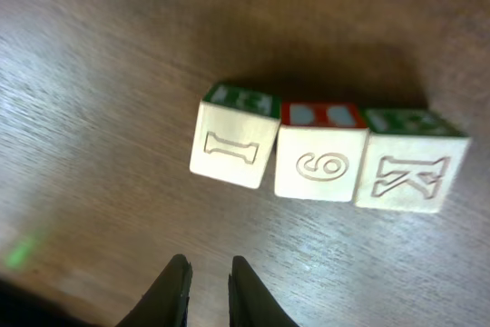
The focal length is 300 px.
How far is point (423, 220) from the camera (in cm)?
14.3
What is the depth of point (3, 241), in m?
0.231
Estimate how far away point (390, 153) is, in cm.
10.0
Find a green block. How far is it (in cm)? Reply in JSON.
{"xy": [247, 100], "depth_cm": 11.8}
